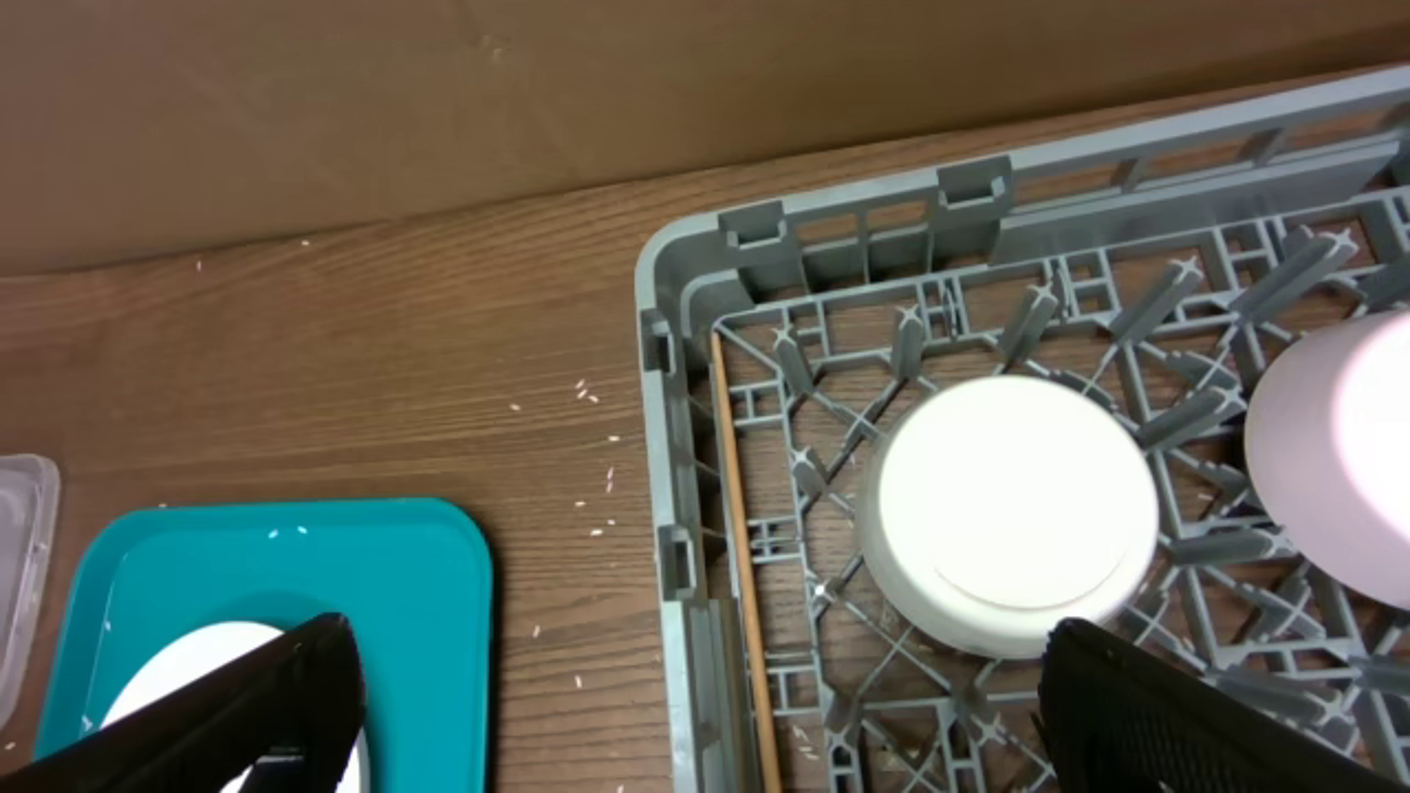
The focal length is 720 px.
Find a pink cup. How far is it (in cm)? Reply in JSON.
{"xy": [1345, 452], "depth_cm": 24.6}
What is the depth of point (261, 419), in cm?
48.2
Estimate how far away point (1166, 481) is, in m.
0.32
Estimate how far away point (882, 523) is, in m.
0.28
